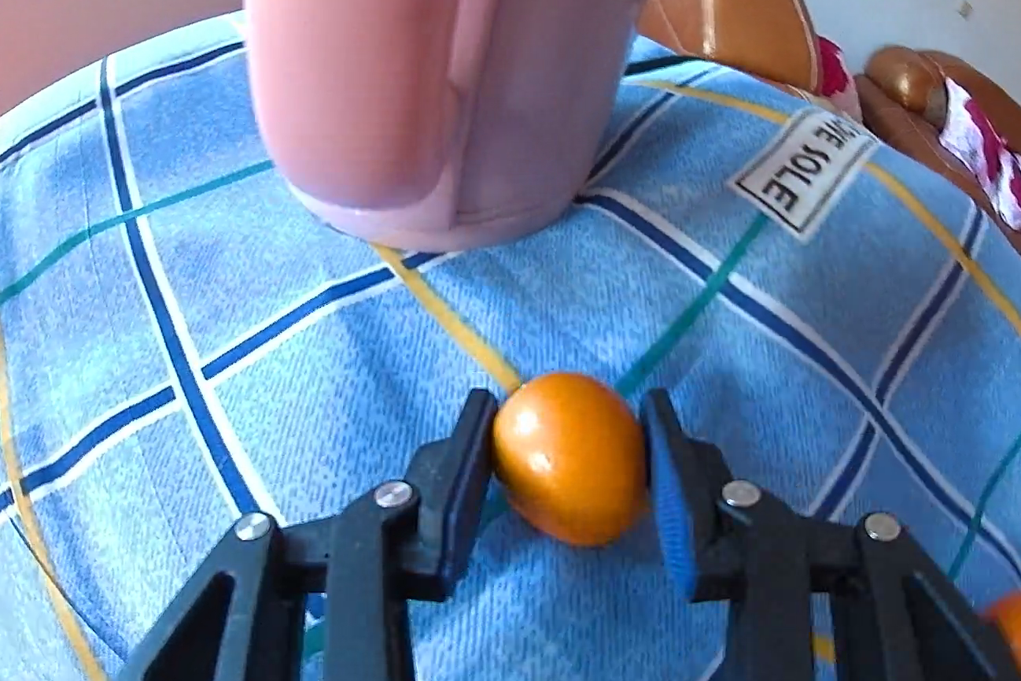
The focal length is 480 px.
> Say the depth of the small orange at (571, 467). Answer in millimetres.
It's about 94 millimetres away.
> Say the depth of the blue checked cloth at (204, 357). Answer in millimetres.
It's about 94 millimetres away.
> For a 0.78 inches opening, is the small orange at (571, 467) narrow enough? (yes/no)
no
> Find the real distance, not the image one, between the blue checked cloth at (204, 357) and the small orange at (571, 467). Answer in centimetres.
About 9.3 centimetres apart.
